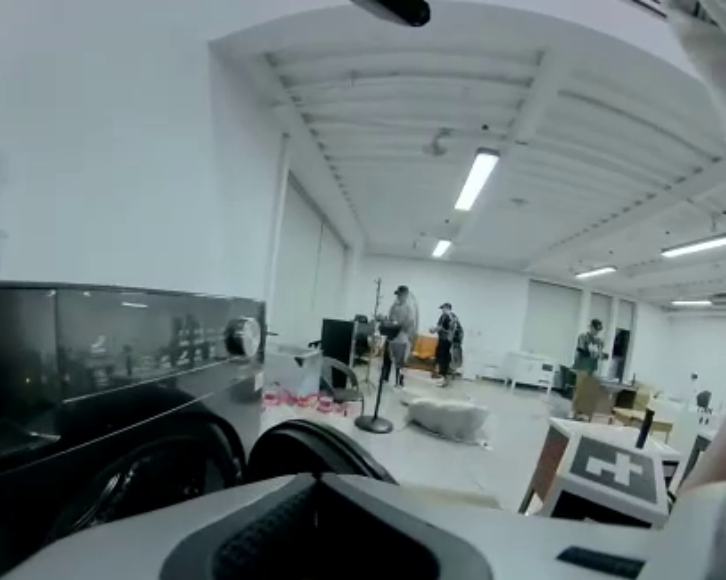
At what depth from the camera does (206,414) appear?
0.306 metres

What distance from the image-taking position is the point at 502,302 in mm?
5503

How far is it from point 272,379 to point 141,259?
1.165 meters

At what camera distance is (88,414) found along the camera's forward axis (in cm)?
14.1

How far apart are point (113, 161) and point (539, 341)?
6755 millimetres

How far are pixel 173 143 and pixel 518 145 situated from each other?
2941mm

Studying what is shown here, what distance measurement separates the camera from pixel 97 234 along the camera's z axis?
77.7cm

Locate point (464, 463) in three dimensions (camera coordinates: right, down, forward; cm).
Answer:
(101.1, 155.0, 215.5)

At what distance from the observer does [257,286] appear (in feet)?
6.986

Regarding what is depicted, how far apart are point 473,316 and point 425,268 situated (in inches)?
54.90

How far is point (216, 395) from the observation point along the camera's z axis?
333 millimetres

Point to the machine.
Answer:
[11,400]

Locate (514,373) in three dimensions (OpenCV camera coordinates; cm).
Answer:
(313.6, 158.2, 509.3)

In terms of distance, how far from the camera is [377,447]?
224.7cm

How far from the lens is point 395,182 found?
152.07 inches

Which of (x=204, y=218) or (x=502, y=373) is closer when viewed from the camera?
(x=204, y=218)

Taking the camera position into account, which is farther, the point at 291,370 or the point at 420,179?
the point at 420,179

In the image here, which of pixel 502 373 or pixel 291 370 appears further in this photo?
pixel 502 373
